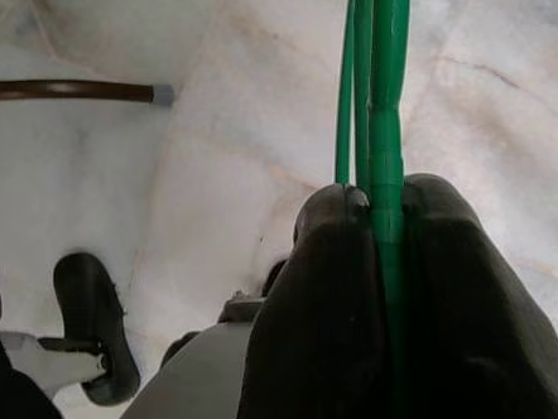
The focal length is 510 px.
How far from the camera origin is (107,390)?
591 mm

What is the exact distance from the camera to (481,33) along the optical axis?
0.583 m

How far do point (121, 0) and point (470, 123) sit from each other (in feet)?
1.433

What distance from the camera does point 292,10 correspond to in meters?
0.600

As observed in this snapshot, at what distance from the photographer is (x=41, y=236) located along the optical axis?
62.9 centimetres

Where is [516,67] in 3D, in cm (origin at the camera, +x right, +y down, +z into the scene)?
(27.8, -16.6, 58.0)

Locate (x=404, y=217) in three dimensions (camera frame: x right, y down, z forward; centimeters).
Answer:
(1.9, 0.1, 7.6)

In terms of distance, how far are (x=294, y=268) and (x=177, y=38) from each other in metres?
0.598

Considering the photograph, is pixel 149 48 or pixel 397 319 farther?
pixel 149 48

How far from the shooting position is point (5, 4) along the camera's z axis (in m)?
0.625

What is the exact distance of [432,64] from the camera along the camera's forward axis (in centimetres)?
58.8

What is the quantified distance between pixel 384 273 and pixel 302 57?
0.562 metres

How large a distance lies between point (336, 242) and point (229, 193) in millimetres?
548

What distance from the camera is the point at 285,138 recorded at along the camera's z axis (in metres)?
0.603

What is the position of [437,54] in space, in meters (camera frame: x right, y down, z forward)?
(0.185, -0.181, 0.587)

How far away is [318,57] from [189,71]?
15.3 cm

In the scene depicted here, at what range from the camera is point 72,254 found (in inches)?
24.57

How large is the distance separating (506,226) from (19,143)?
1.937 feet

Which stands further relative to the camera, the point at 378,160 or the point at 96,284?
the point at 96,284

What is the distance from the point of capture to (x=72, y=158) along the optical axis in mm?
625

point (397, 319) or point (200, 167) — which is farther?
point (200, 167)
